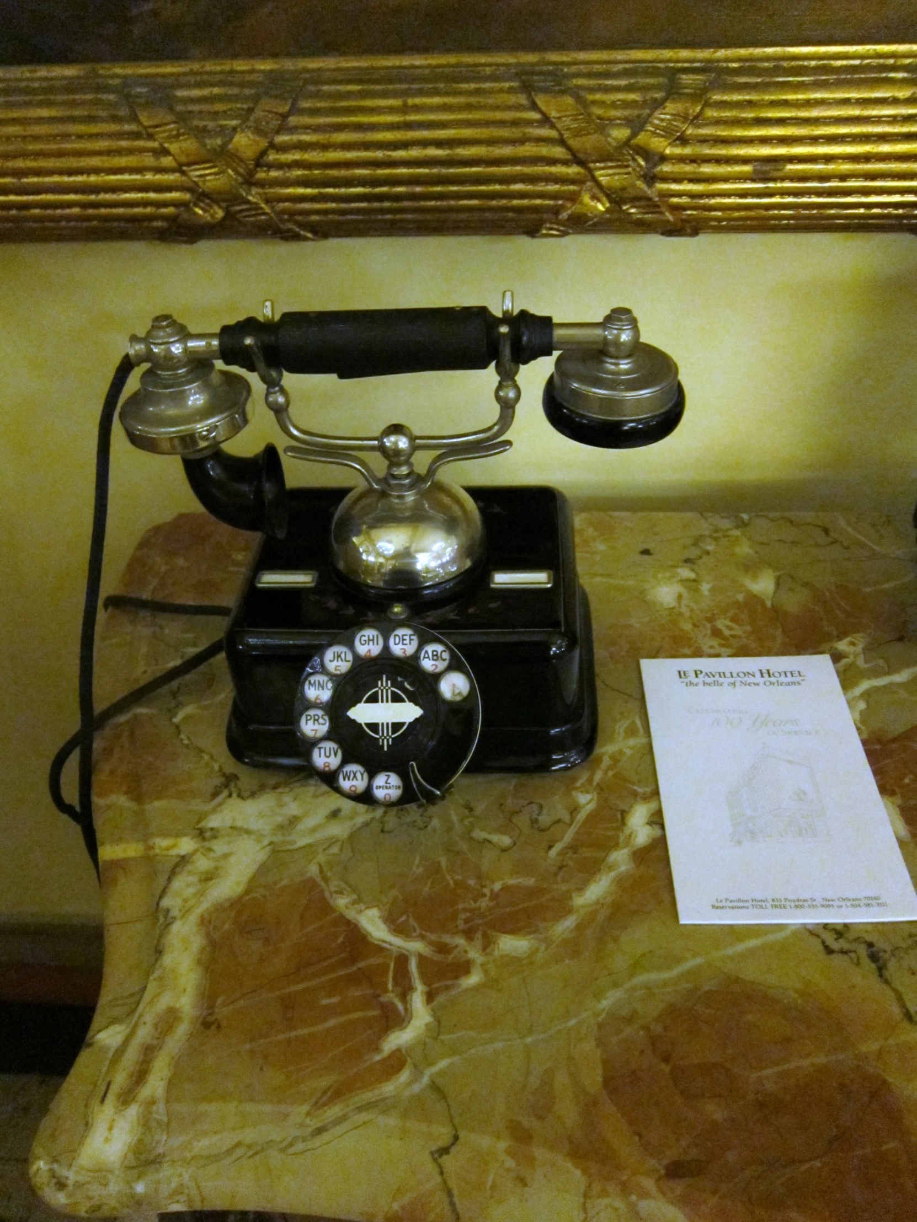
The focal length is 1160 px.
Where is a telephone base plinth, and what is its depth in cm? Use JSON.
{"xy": [479, 623], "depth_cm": 48.0}
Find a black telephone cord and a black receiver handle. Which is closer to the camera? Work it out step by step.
Black telephone cord: at (88, 637), depth: about 53.0 cm
Black receiver handle: at (384, 340), depth: about 46.0 cm
Depths: 46.0 < 53.0
Answer: black receiver handle
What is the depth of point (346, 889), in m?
0.467
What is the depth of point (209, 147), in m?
0.521
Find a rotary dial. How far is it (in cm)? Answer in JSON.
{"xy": [388, 714], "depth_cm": 47.0}
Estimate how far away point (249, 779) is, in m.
0.516
